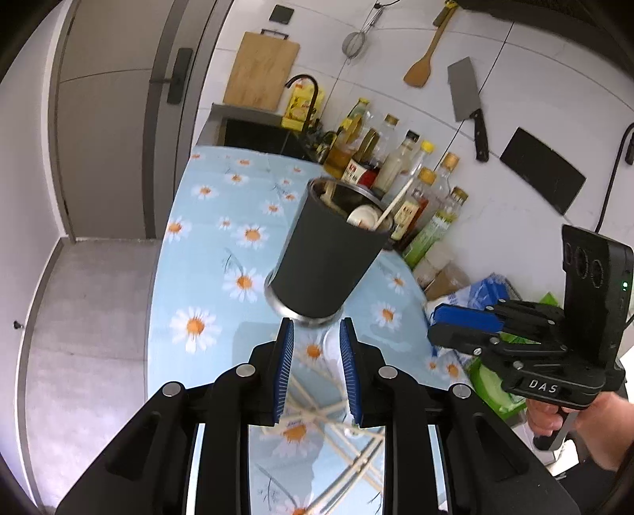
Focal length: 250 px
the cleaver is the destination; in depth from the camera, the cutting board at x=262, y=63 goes closer
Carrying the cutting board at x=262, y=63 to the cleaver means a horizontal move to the right in the frame.
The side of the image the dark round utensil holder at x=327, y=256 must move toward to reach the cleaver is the right.
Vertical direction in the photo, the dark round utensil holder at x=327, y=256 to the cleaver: up.
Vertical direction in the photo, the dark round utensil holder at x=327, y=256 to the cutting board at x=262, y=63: up.
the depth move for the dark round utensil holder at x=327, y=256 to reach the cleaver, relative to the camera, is farther
